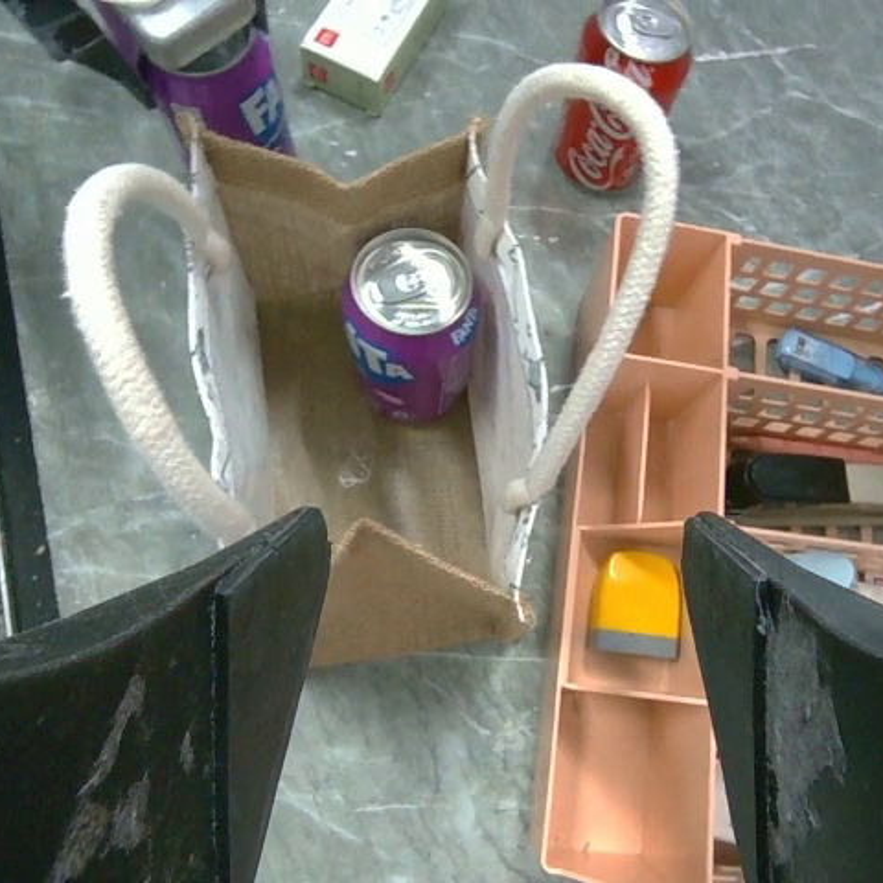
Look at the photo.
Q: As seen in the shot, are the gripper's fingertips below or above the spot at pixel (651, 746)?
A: Above.
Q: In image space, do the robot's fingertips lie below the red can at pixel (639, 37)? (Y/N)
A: Y.
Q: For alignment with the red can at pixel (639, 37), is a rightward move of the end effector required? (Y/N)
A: Y.
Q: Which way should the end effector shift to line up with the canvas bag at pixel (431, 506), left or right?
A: Left.
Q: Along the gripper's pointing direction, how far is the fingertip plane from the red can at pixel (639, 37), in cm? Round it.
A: Approx. 33 centimetres.
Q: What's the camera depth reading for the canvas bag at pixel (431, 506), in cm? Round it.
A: Approx. 41 centimetres.
